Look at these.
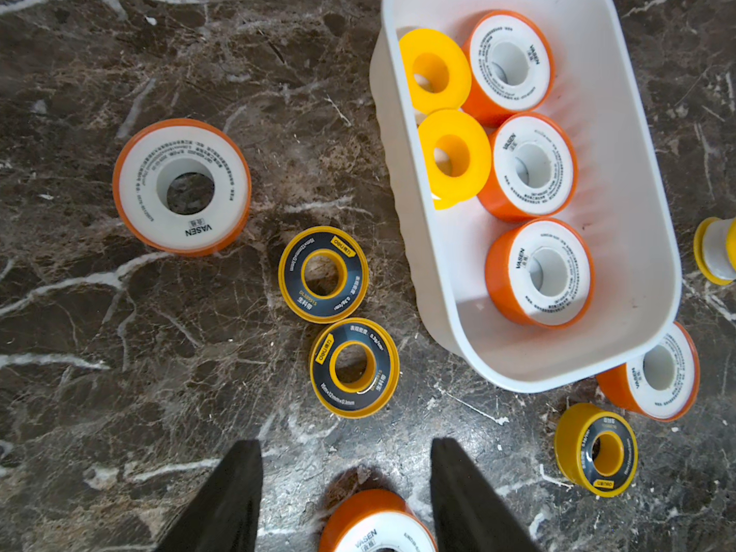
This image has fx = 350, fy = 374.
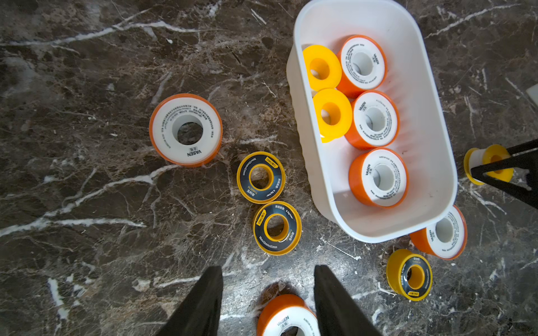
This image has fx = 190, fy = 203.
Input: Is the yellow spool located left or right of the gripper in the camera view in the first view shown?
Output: right
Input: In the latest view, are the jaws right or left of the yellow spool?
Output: left
